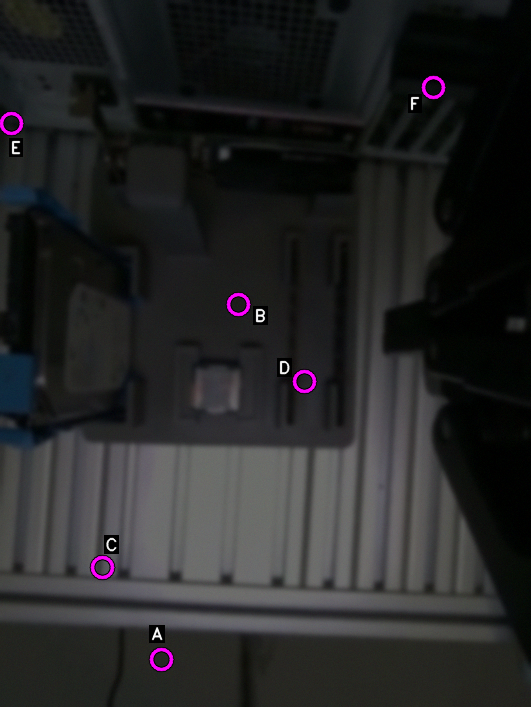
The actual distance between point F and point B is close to 18.7 centimeters.
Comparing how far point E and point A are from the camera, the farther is point A.
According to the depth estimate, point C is 36.3 centimeters from the camera.
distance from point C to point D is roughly 21.0 centimeters
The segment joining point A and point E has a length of 115.0 centimeters.
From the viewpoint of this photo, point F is 26.1 centimeters away.
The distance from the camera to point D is 36.6 centimeters.
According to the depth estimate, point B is 36.9 centimeters from the camera.
